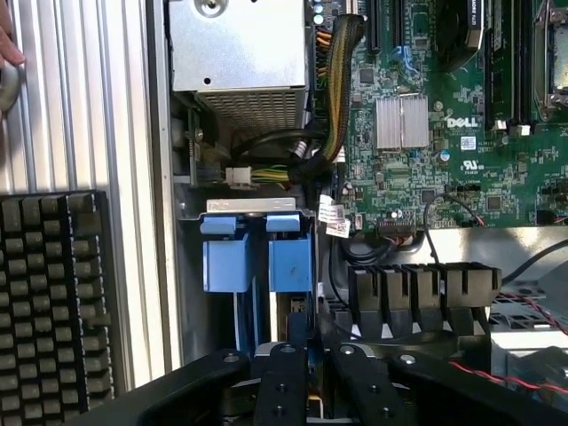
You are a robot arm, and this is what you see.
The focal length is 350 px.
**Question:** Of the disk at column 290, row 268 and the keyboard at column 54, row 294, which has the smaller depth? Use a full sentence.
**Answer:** Of the disk at column 290, row 268 and the keyboard at column 54, row 294, nearest the camera position is the disk.

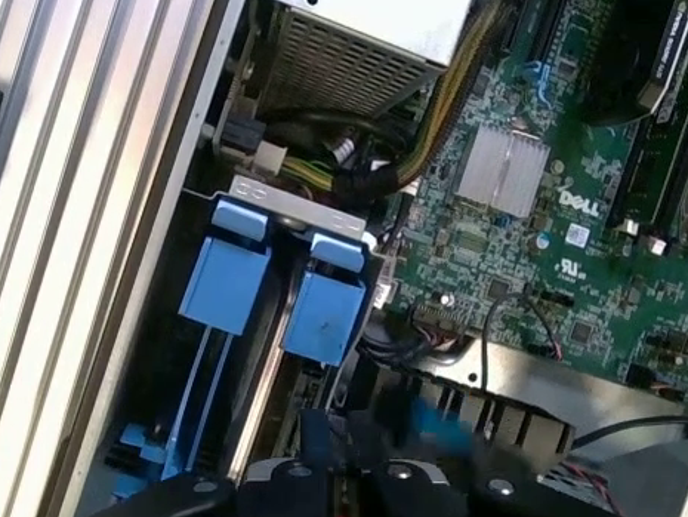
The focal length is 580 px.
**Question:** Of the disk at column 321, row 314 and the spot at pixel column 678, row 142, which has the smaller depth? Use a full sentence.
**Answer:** Of the disk at column 321, row 314 and the spot at pixel column 678, row 142, nearest the camera position is the disk at column 321, row 314.

